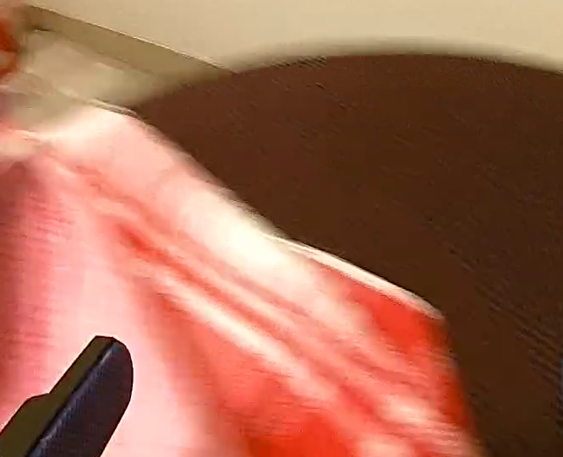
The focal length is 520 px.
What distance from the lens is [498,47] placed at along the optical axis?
806 mm

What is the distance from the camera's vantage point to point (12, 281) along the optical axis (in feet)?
0.708

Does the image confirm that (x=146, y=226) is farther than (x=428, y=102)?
No

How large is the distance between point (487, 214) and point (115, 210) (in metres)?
0.173

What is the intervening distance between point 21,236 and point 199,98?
5.33 inches

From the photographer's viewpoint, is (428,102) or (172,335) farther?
(428,102)

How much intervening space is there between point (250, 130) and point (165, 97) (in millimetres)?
69

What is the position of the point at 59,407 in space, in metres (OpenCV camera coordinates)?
(-0.042, 0.034, 0.088)

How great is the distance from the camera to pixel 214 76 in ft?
1.050

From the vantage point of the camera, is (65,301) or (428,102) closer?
(65,301)

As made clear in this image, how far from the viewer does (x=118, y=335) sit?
0.193 meters

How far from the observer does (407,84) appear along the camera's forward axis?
299 mm

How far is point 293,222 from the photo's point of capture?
0.234 metres

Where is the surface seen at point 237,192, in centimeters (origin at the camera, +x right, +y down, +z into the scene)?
(-2.1, -1.7, 25.0)

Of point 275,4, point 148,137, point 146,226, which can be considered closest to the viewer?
point 146,226

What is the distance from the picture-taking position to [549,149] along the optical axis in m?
0.252

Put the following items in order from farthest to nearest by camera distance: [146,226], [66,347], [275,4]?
[275,4] > [146,226] > [66,347]

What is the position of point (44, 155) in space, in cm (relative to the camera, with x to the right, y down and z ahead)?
(-13.4, -3.8, 26.9)

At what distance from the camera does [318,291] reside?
0.191 meters

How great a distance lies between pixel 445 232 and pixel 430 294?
3.5cm

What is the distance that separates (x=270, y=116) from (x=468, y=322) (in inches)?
6.28

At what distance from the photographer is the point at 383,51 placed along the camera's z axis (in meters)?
0.327

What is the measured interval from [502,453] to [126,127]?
0.244m
